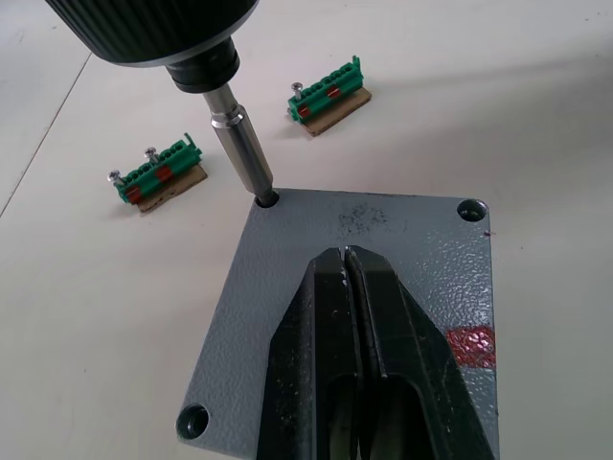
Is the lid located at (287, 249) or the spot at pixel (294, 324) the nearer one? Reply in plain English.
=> Of the two, the lid located at (287, 249) and the spot at pixel (294, 324), the one nearest the camera is the spot at pixel (294, 324).
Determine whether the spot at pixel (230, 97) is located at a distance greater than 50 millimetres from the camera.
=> Yes
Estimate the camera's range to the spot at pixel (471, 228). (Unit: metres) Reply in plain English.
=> The spot at pixel (471, 228) is at a depth of 0.105 metres.
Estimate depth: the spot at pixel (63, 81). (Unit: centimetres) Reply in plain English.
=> The z-distance from the camera to the spot at pixel (63, 81) is 29.9 centimetres.
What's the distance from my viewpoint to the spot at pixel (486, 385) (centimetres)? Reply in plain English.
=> Along the camera's viewing axis, the spot at pixel (486, 385) is 8.0 centimetres out.
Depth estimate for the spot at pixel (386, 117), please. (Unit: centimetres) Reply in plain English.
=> The spot at pixel (386, 117) sits 21.6 centimetres from the camera.
